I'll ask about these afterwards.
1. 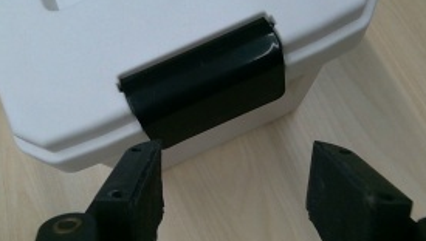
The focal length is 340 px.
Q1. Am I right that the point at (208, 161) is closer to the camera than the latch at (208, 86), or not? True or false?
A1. False.

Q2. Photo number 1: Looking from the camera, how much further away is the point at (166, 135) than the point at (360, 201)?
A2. Something like 0.077 m.

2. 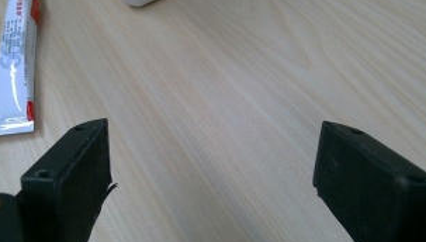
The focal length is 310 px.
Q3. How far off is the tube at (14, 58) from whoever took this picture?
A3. Roughly 0.201 m.

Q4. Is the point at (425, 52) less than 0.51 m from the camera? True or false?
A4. True.

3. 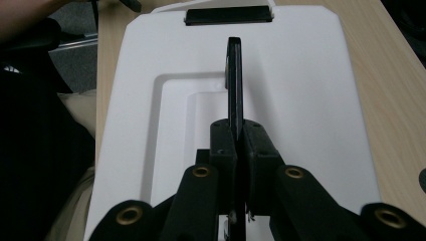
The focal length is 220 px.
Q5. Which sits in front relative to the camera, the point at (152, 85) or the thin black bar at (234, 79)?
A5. It's the thin black bar at (234, 79).

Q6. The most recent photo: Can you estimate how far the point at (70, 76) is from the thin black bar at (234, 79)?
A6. Looks like 1.406 m.

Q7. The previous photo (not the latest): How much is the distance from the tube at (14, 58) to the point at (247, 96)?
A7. They're about 0.165 m apart.

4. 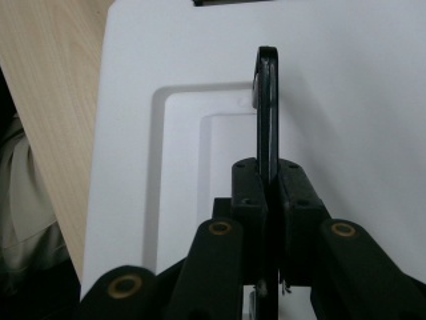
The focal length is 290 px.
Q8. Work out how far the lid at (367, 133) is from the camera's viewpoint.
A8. It's about 0.108 m away.

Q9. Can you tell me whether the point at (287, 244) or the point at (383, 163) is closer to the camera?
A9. The nearer one is the point at (287, 244).

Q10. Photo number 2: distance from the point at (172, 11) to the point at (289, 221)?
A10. The distance is about 0.172 m.

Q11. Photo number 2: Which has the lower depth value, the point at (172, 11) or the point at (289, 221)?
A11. The point at (289, 221) is closer.

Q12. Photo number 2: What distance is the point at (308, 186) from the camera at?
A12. I'd estimate 0.183 m.

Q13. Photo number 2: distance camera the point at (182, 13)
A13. It's 0.238 m away.

